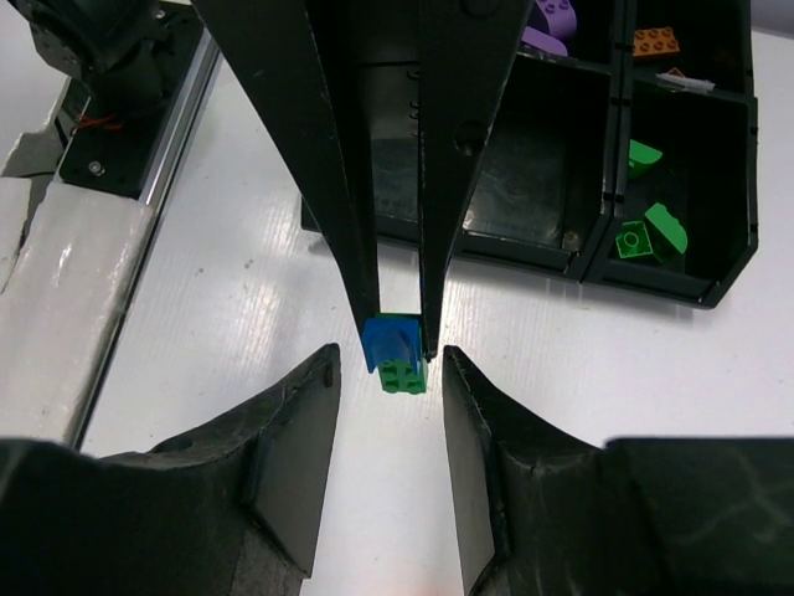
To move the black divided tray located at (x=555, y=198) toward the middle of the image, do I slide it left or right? left
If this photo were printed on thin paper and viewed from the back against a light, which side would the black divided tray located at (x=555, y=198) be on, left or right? left
